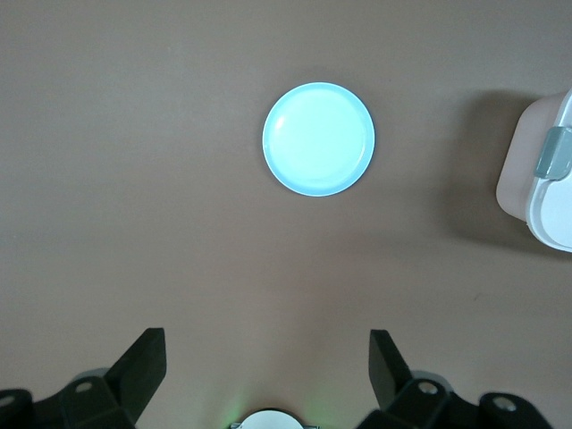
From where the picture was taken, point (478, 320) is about 0.648 meters away.
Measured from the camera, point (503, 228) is 0.609 meters away.
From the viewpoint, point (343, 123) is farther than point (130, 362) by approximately 0.460 meters.
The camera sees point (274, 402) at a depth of 0.706 meters.
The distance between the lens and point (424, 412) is 0.093 meters.
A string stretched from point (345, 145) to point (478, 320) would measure 0.415 meters.
